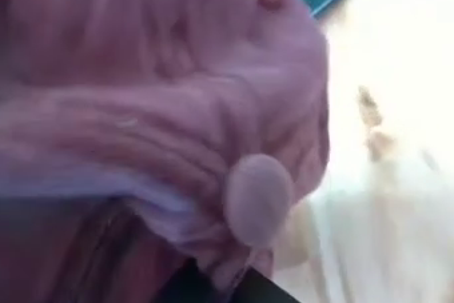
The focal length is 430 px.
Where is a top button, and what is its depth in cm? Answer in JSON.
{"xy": [257, 199], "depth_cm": 8.6}
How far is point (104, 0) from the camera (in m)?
0.095
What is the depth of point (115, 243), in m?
0.103
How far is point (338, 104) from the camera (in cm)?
26.6
